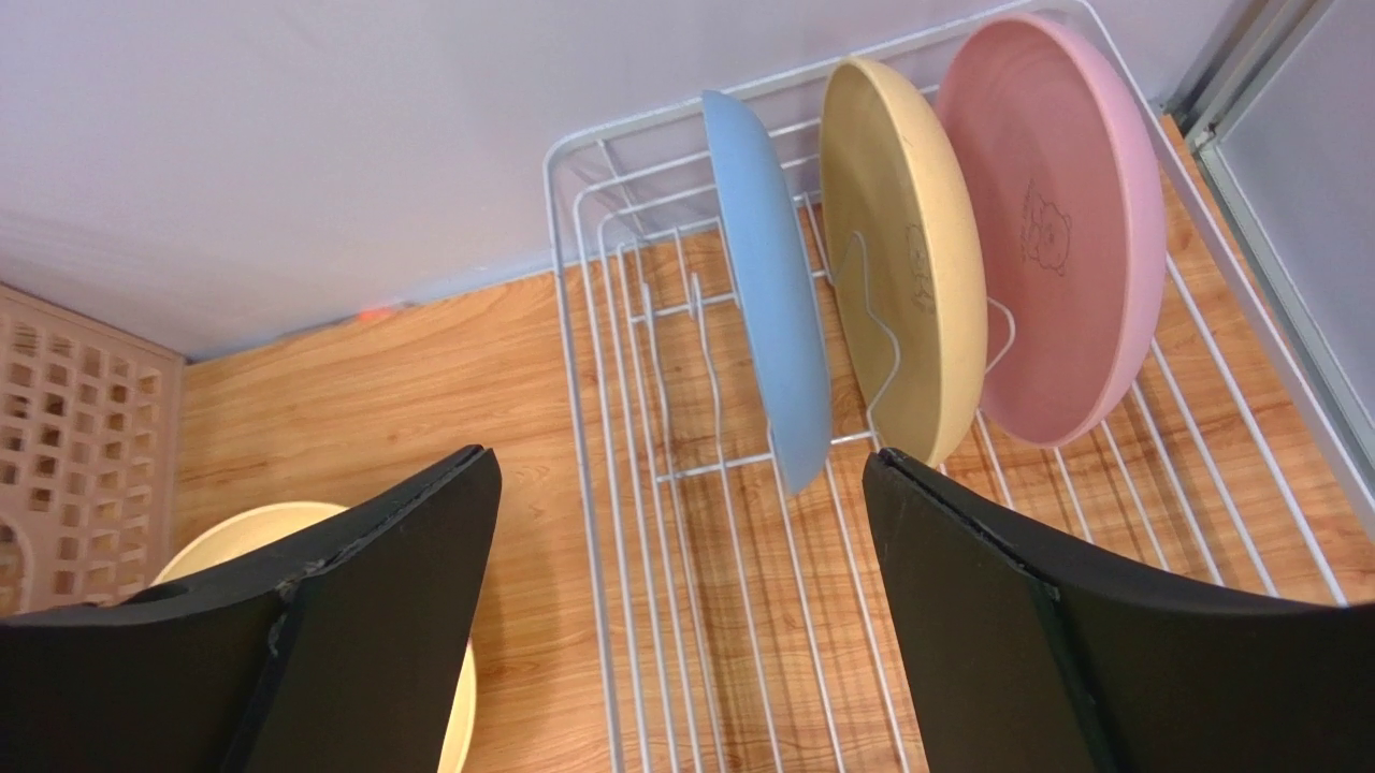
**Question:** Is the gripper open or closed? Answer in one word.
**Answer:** Open

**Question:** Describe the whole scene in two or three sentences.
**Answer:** A white wire dish rack stands on a wood-grain surface, holding a blue, a yellow and a pink plate upright. Two dark gripper fingers reach in from the bottom of the view, and a pale yellow round dish is partly hidden behind the left one. A tan perforated plastic item sits at the left edge, with a pale wall or panel behind.

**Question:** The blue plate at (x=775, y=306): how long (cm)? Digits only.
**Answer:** 16.3

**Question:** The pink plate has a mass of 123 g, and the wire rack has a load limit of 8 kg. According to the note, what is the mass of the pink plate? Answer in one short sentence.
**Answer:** The pink plate has a mass of 123 g.

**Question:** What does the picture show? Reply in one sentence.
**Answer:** It shows a gripper's dark fingers in front of a white wire rack holding colourful plates on a wood-grain surface.

